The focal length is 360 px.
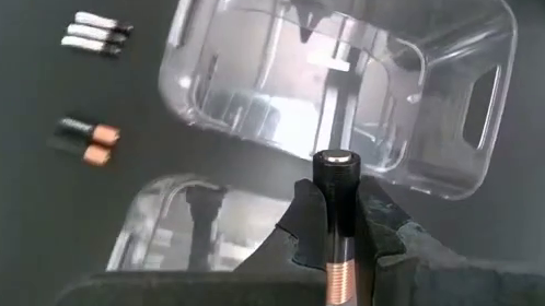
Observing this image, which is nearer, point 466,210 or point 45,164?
point 45,164

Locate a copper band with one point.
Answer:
(340,283)

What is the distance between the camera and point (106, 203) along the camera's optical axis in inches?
13.05

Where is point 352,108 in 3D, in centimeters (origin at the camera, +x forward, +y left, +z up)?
(36.4, -8.4, 4.6)

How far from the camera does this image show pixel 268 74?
0.350 m

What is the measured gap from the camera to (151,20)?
33.3cm

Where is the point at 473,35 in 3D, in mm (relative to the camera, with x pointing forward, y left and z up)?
(384, -229, 134)

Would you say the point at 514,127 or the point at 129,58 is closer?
the point at 129,58

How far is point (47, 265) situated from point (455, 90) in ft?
1.454

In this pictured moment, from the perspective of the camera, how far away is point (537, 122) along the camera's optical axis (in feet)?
1.312

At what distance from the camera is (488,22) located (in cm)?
38.7

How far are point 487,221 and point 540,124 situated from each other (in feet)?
0.439

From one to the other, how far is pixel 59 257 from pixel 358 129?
12.09 inches

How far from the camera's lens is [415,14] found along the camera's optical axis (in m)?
0.373

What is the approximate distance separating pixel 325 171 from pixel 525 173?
0.410m

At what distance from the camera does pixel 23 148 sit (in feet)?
1.050

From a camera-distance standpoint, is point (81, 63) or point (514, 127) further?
point (514, 127)

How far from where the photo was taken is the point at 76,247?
32.9 cm
